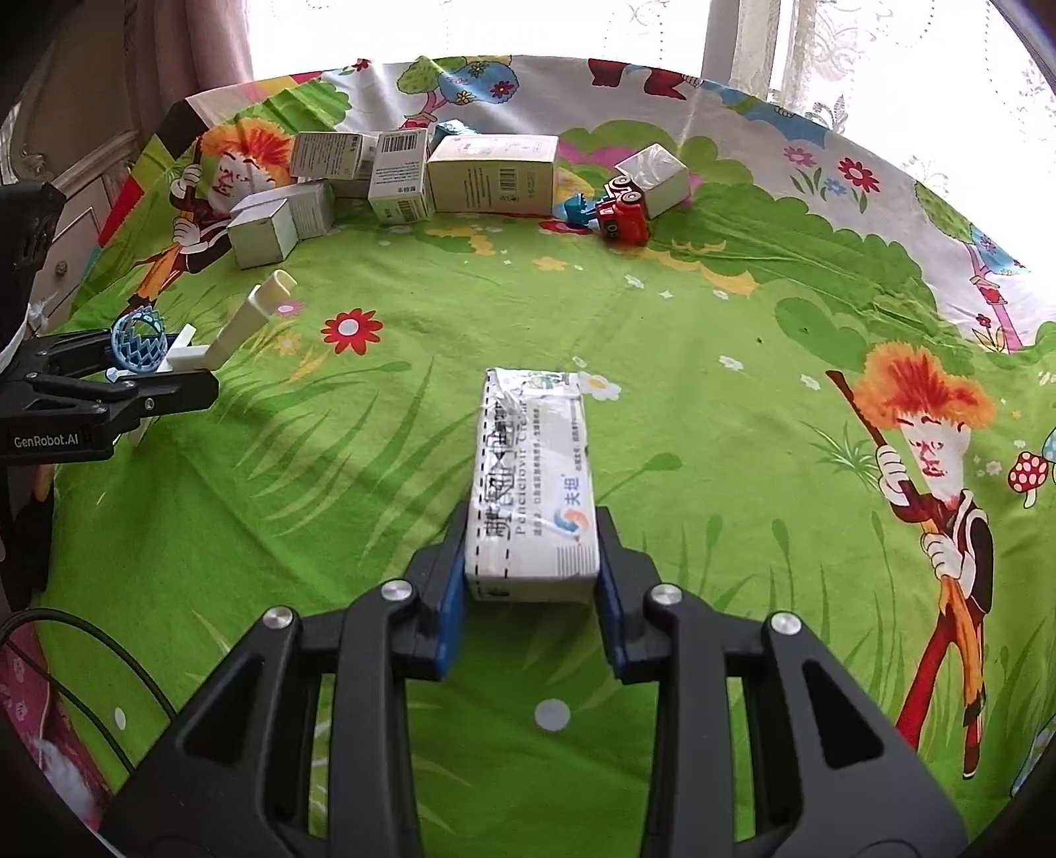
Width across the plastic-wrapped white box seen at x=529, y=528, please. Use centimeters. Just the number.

3

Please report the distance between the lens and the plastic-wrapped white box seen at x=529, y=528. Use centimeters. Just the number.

10

